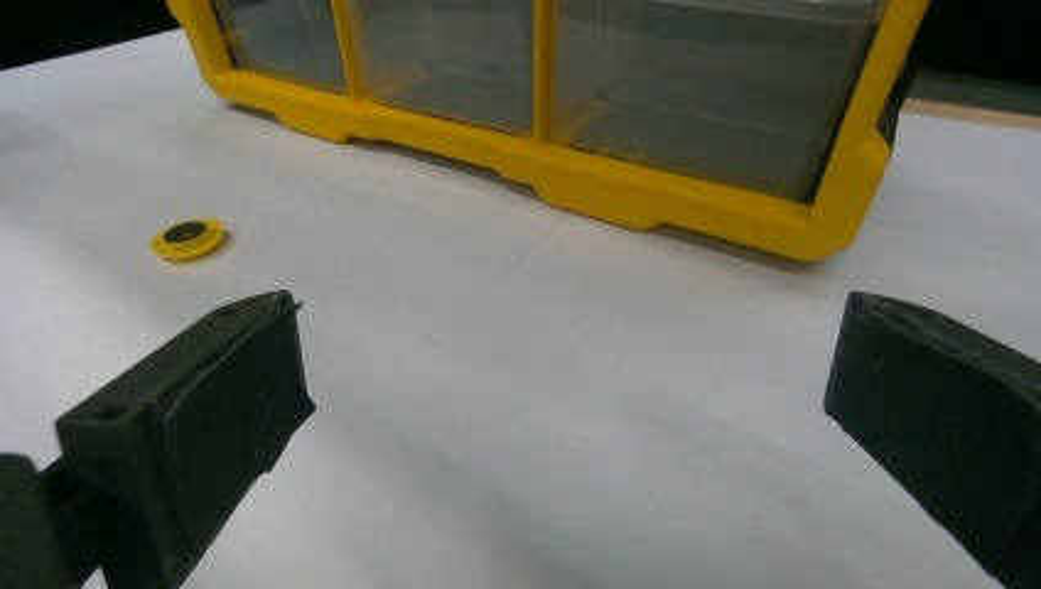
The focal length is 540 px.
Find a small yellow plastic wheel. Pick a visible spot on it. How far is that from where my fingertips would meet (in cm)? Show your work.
Where the fingertips would meet: at (561, 325), depth ≈ 11.2 cm
Small yellow plastic wheel: at (190, 239), depth ≈ 22.8 cm
Forward = object depth - fingertip depth = 22.8 - 11.2 = 11.6 cm
Right of the fingertips ≈ -15.0 cm
Down from the fingertips ≈ -3.0 cm
Total distance = √(forward² + right² + down²) = √(11.6² + (-15.0)² + (-3.0)²) = 19.2 cm
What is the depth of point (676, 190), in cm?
21.7
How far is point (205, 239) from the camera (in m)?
0.230
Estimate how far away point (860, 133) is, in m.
0.174
